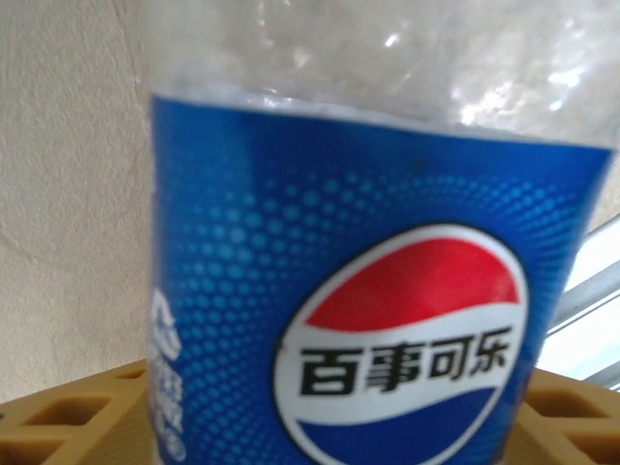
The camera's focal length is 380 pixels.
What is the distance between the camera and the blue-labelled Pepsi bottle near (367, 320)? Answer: Looks like 0.050 metres.
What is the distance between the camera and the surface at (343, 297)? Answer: Looks like 0.049 metres.
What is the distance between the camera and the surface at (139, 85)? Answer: Looks like 0.076 metres.
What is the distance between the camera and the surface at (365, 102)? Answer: Looks like 0.075 metres.
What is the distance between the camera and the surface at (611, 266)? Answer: Looks like 0.089 metres.
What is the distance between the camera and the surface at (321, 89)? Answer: Looks like 0.074 metres.
